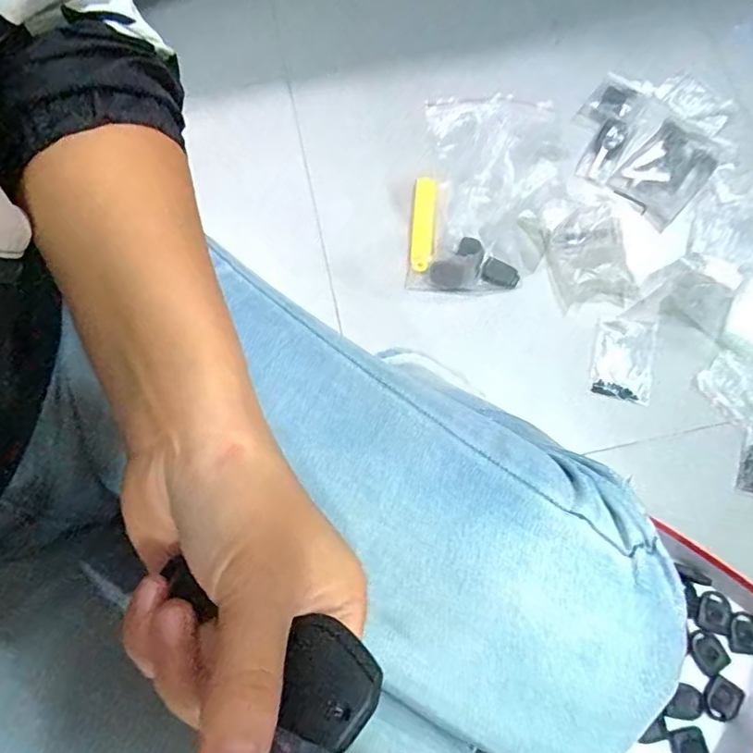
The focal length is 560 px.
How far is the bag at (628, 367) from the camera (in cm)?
66.0
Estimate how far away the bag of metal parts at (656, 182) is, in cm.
70.9
